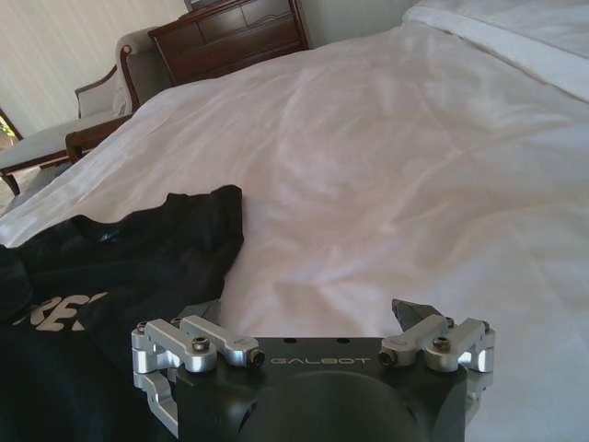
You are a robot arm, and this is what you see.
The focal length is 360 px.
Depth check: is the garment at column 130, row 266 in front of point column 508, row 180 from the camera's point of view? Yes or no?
no
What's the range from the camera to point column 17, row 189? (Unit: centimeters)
339.8 cm
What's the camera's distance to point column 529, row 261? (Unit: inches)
10.4 in
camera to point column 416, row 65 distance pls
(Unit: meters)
0.730 m
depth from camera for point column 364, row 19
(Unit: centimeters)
299.2 cm
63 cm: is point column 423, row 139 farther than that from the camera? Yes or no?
no
